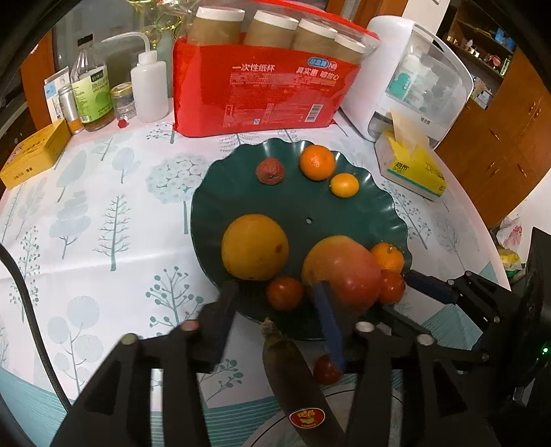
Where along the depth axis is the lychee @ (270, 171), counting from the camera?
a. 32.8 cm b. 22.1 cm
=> b
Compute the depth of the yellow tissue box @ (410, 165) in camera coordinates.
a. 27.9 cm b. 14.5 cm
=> a
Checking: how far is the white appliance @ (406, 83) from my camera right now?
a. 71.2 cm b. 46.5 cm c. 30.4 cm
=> c
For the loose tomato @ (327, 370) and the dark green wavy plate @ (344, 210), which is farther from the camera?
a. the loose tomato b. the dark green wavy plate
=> b
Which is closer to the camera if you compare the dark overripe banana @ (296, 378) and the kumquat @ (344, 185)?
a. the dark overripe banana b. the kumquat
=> a
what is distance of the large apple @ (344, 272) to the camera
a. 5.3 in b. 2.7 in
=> a
